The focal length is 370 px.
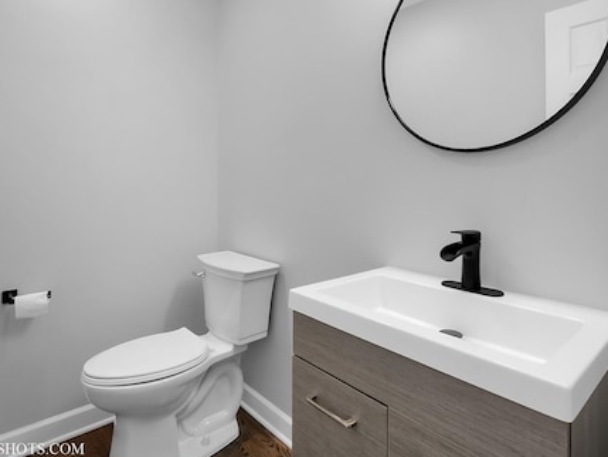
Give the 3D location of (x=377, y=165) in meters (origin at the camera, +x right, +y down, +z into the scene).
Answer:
(0.27, -0.24, 1.37)

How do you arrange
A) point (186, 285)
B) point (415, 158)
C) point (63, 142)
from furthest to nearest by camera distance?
point (186, 285)
point (63, 142)
point (415, 158)

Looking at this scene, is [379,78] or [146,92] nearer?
[379,78]

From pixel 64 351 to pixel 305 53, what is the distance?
1808 millimetres

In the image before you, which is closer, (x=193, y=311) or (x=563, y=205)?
(x=563, y=205)

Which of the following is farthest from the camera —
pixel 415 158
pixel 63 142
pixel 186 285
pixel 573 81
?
pixel 186 285

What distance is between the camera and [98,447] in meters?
1.78

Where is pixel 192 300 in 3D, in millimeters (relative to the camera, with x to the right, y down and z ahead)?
(-666, 415, 2226)

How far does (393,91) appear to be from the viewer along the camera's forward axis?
127 centimetres

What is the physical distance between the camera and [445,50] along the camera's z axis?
3.75ft

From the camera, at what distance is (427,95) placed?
1191mm

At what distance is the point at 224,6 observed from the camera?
6.88ft

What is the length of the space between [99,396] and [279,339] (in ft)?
2.58

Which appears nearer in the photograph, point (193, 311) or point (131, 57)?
point (131, 57)

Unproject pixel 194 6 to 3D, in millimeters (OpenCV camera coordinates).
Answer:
(-640, -1300, 2061)

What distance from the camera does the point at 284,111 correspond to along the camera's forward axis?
1.74 metres

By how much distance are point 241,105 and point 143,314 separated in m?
1.26

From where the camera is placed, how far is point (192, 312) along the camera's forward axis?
88.0 inches

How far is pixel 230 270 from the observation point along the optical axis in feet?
5.69

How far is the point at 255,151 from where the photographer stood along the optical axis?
1934 millimetres

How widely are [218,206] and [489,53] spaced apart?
1.66 m

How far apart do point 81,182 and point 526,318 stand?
1.90 meters

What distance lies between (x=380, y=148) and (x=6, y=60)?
1.65 meters
